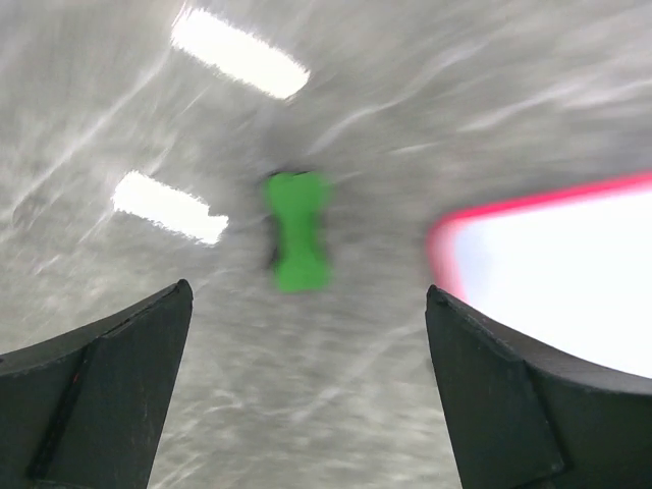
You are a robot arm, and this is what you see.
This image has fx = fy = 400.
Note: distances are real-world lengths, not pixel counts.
Say how far the point at (259, 140) is from the point at (439, 473). A rough figure will do. Reply in plain English.
Roughly 32 cm in a straight line.

Work out how far the point at (394, 224) is from the camera's viewpoint. A rough figure will do. Reply in plain English.
Roughly 27 cm from the viewpoint.

How far is the point at (527, 404) from where the picture was taken? A rough figure will do. Reply in plain English.
Approximately 8 cm.

The point at (237, 279) and the point at (439, 473): which of them is farther from the lens? Reply in plain English.
The point at (439, 473), I'd say.

Can you tell if the point at (259, 140) is closer to the camera than the point at (203, 448)? Write 1 for yes and 0 for no.
1

How far does the camera sit from the point at (390, 234)? A rough figure will do. Reply in plain English.
27 cm, roughly.

